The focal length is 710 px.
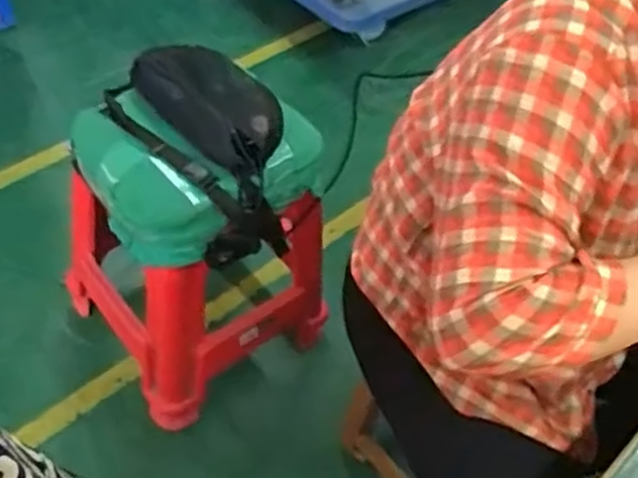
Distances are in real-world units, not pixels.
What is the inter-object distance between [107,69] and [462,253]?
1430 mm

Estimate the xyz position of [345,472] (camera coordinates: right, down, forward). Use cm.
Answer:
(4.4, 39.2, 118.8)

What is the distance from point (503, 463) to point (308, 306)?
0.412 meters

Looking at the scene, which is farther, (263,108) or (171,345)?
(171,345)

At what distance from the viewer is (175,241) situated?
97.6cm

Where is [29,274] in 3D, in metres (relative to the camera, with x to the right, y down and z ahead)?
(-0.602, 0.075, 1.439)

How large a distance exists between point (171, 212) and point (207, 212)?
0.050m

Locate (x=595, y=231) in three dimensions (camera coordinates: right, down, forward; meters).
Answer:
(0.257, -0.007, 0.674)

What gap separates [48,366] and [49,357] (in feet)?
0.059

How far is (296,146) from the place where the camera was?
1.029m

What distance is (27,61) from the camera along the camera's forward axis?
1820 millimetres

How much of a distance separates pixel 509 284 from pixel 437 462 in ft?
2.232

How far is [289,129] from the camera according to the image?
1.030 metres

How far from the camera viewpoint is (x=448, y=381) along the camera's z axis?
0.811 m

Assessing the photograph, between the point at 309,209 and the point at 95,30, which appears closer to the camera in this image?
the point at 309,209

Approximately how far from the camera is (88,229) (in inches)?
48.67

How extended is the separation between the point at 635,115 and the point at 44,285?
1179 mm

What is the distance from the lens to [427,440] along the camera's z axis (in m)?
1.173

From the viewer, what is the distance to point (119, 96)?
41.45 inches

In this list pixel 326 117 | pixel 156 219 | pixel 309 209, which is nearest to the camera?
pixel 156 219

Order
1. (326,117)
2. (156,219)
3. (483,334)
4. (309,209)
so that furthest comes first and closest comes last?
1. (326,117)
2. (309,209)
3. (156,219)
4. (483,334)

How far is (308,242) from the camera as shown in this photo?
3.856 ft
